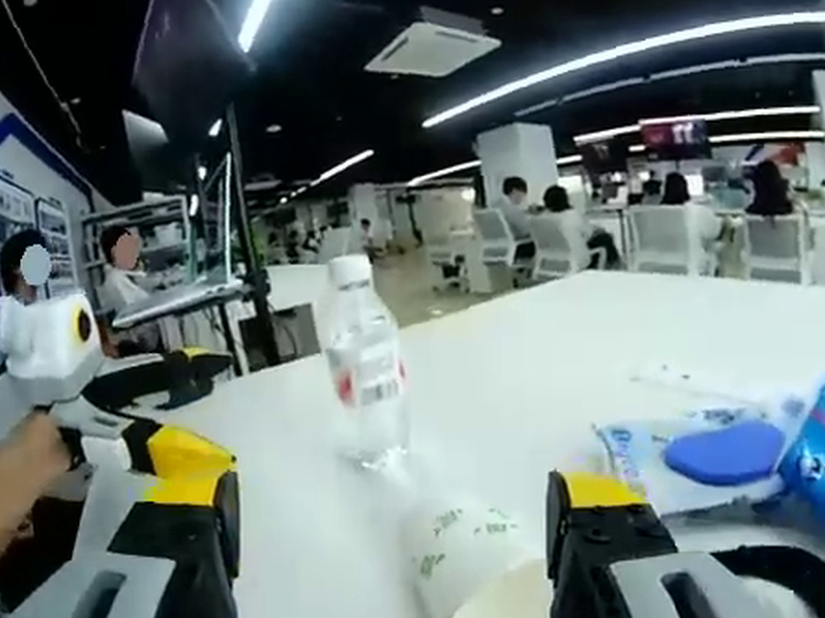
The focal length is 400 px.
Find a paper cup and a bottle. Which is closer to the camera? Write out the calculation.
Paper cup: at (480, 572), depth ≈ 12.4 cm
Bottle: at (359, 332), depth ≈ 29.2 cm
Depths: 12.4 < 29.2
Answer: paper cup
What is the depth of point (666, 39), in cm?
253.4
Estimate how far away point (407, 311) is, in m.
4.223
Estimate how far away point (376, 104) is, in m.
4.741
